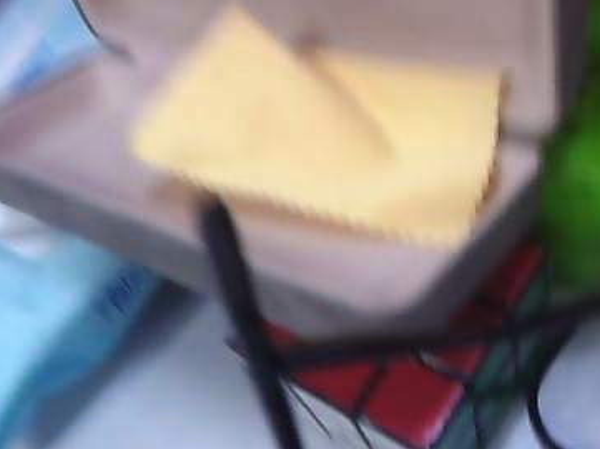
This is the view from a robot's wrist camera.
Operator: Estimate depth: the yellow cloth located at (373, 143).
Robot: I'd say 17.4 centimeters.
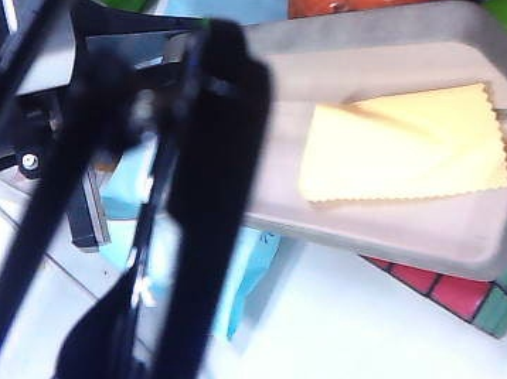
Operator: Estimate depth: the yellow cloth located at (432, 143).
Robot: I'd say 25.5 centimeters.
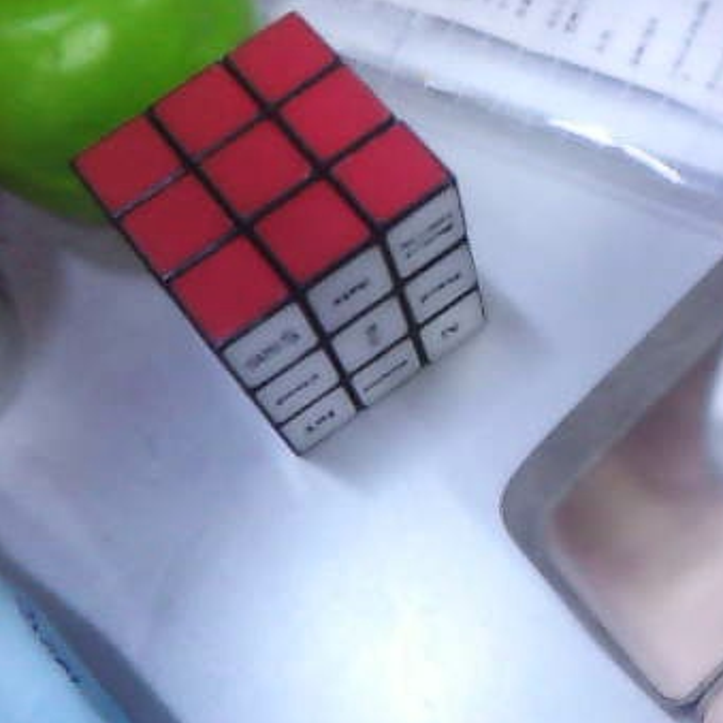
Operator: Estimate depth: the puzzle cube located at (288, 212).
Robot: I'd say 18.7 centimeters.
